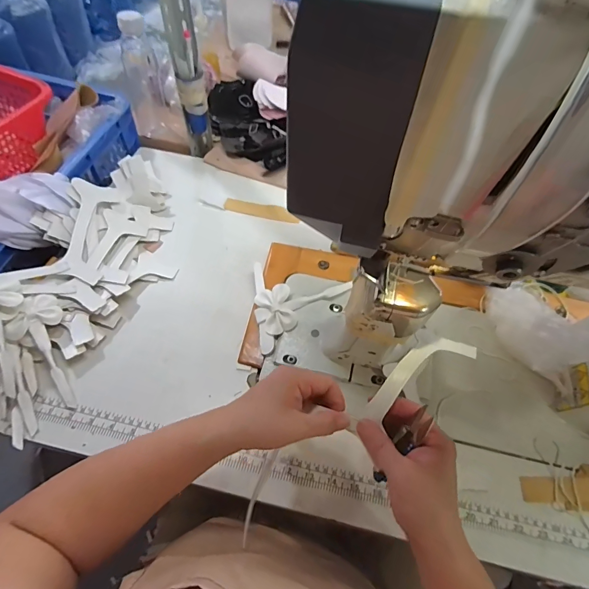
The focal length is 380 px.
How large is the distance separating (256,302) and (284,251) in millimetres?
96

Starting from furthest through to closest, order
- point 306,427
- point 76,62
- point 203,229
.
point 76,62 > point 203,229 > point 306,427

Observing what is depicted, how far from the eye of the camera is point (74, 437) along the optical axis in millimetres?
425

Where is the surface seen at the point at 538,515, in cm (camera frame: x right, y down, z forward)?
(26.5, 24.0, 41.0)

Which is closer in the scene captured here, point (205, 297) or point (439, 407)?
point (439, 407)

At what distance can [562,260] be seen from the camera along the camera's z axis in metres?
0.198

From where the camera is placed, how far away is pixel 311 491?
0.413 m

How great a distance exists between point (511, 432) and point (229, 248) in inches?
17.95

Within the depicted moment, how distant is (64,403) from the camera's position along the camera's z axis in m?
0.447

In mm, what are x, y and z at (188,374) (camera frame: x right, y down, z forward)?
(-135, 102, 481)

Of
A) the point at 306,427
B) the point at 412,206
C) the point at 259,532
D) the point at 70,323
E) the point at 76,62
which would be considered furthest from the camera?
the point at 76,62

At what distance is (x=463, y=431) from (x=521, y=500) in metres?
0.087

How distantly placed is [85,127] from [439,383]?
2.258 feet

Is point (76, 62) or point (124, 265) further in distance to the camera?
point (76, 62)

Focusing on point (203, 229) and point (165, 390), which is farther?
point (203, 229)

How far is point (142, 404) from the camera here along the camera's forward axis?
45.3 centimetres

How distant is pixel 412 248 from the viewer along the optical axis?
0.840 feet

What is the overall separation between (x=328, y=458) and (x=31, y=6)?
2.338 meters

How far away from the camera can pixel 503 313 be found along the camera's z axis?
485 millimetres

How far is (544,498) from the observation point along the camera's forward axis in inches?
16.52

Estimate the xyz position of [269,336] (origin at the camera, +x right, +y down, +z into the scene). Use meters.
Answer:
(-0.033, 0.055, 0.492)

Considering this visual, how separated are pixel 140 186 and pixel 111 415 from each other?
35.2 centimetres

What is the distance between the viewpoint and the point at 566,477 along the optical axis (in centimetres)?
43.0
